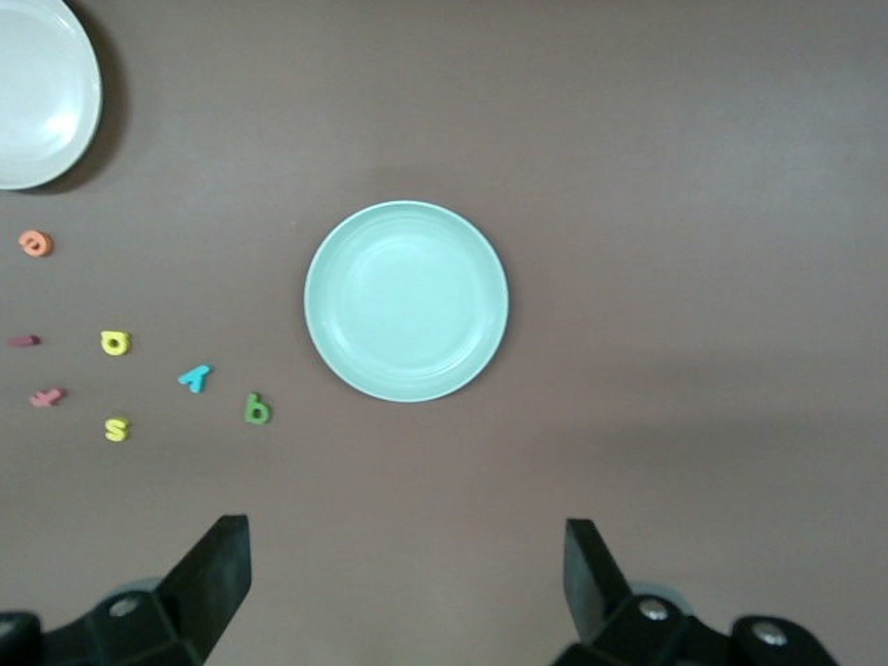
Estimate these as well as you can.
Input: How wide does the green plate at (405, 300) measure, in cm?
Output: 20.0 cm
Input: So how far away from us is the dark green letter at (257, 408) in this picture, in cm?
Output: 57.2 cm
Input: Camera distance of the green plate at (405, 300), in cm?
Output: 54.5 cm
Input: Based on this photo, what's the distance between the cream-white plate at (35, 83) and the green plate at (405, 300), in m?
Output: 0.419 m
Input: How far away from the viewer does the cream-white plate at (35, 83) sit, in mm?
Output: 522 mm
